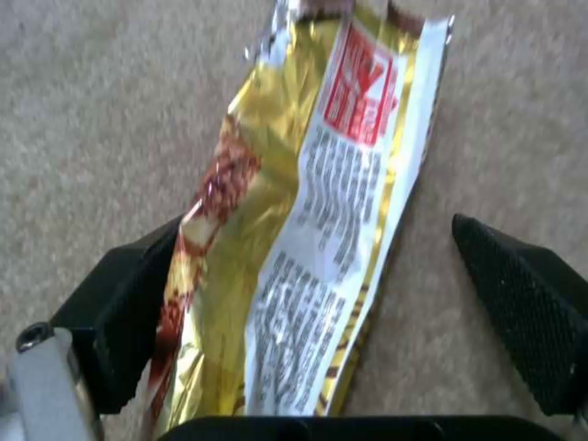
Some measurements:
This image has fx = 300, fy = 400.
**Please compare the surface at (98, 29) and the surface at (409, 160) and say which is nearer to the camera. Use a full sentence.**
Comparing the surface at (98, 29) and the surface at (409, 160), the smaller distance from the camera belongs to the surface at (409, 160).

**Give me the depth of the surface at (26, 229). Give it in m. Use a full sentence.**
The surface at (26, 229) appears at a camera distance of 0.131 m.

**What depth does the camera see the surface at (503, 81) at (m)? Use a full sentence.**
Measured from the camera, the surface at (503, 81) is 0.148 m away.

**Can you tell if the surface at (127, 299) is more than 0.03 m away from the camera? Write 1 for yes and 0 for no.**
1

